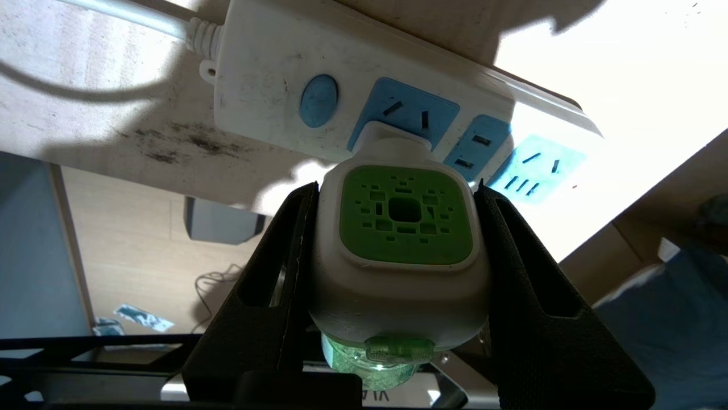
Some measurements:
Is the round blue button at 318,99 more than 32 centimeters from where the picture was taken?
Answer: no
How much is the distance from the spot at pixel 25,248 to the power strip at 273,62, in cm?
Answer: 133.8 centimeters
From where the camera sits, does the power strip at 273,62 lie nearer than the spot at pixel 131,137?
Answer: yes
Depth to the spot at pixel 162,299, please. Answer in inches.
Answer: 61.7 inches
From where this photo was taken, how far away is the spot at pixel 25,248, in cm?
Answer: 106.6 centimeters
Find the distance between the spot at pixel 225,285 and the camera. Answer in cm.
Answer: 151.3 centimeters
